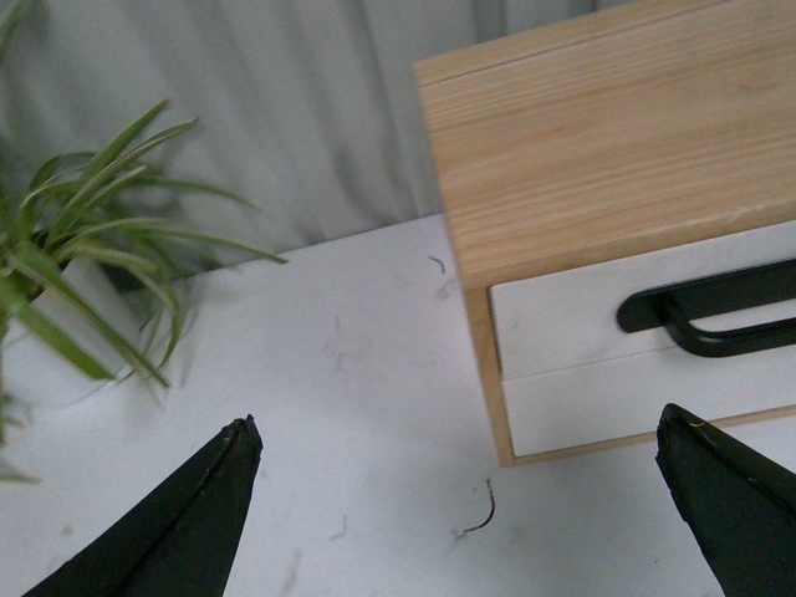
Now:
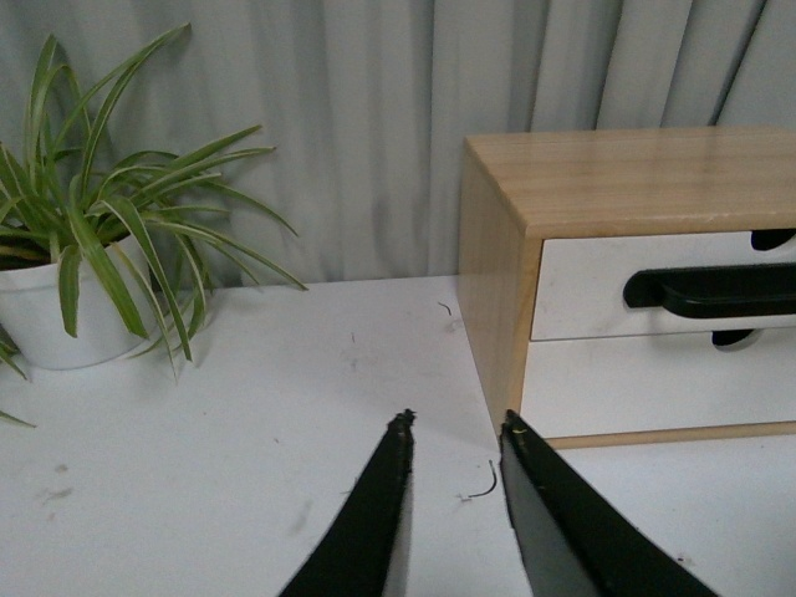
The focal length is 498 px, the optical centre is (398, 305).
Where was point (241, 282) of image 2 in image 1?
[219, 263]
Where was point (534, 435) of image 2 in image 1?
on the gripper
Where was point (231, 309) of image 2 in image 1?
[211, 301]
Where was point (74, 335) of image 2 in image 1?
[4, 438]
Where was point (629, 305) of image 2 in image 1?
[627, 329]
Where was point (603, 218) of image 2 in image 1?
[570, 243]
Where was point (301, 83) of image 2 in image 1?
[200, 32]
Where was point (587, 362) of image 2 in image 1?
[582, 388]
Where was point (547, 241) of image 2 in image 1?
[495, 288]
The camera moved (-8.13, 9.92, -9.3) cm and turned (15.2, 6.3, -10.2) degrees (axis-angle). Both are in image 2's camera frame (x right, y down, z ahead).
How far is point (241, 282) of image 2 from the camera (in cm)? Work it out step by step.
Same point in image 1: (219, 263)
Lens distortion: small
Without the rotation = (219, 263) rotated by (-15.2, -6.3, 10.2) degrees = (152, 359)
Disparity in x = 152 - 241 = -89 px
Pixels from centre = 152 - 398 = -246 px
Depth = (focal length · move right - pixels from centre · move ahead) / disparity = (498 · (-8.13) - (-246) · (-9.3)) / (-89) = (-4048.74 - 2287.8) / (-89) = -6336.54 / (-89) = 71.2 cm
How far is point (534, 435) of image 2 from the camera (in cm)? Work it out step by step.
Same point in image 1: it moves with the camera, so can't triangulate
Depth ≈ 9.0 cm
